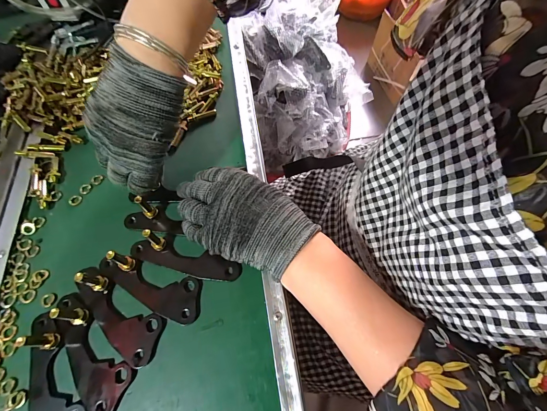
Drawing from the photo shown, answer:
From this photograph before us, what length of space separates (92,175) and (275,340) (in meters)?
0.276

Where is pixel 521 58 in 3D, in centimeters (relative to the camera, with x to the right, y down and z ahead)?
(13.7, -8.1, 15.2)

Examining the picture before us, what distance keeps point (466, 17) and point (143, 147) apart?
0.808ft

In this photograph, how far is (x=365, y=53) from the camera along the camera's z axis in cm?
169.2

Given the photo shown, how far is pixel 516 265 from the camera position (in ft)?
0.490

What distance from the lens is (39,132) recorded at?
1.132ft

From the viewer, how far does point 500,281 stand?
0.156 m

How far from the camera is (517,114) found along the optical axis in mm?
158

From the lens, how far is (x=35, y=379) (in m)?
0.233

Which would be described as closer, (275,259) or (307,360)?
(275,259)

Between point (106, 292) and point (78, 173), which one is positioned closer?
point (106, 292)

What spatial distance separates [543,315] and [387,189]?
0.474 feet

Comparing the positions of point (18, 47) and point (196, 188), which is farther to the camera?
point (18, 47)

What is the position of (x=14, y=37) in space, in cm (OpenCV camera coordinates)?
(-40.0, -25.9, 42.7)

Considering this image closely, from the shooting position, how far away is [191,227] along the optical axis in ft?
0.825

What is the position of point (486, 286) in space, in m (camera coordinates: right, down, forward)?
(0.126, 0.048, 0.163)

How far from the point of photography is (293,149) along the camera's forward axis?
79.2 cm

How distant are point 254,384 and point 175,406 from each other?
6.6 centimetres

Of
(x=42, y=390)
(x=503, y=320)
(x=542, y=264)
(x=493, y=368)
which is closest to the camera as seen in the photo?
(x=542, y=264)

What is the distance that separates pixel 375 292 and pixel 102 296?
250 millimetres

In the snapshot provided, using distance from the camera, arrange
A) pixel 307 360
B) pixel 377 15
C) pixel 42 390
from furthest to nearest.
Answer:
pixel 377 15, pixel 307 360, pixel 42 390

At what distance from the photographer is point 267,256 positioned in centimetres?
24.4

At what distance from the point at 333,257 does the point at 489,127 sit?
140 millimetres
